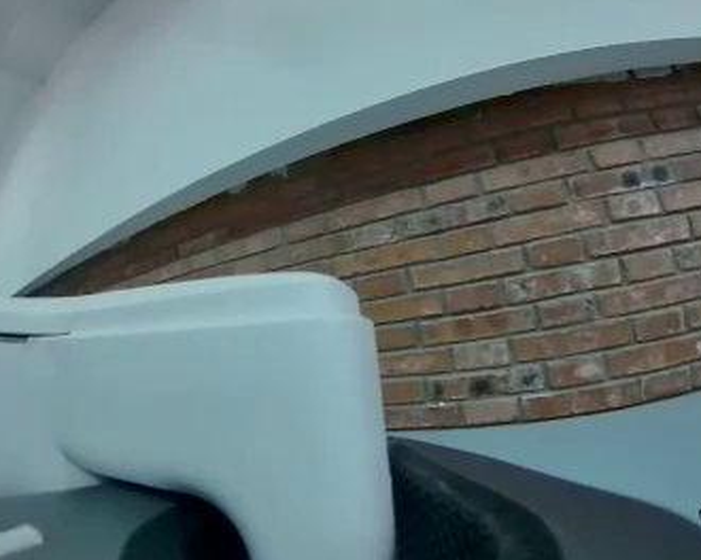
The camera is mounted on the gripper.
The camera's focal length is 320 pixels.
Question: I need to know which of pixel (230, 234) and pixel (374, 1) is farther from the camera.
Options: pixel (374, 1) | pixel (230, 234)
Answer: pixel (230, 234)

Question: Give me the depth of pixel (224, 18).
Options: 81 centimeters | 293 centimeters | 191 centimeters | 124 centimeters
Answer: 81 centimeters

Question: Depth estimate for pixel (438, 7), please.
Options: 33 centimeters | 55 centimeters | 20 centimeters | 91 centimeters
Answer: 55 centimeters

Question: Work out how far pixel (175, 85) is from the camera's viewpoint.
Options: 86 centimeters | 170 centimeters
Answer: 86 centimeters

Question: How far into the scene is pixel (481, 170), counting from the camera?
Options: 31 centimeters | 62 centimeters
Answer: 62 centimeters

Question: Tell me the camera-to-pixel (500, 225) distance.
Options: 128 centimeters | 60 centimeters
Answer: 60 centimeters

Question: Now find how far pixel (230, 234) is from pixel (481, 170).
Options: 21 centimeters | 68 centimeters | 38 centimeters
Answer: 68 centimeters

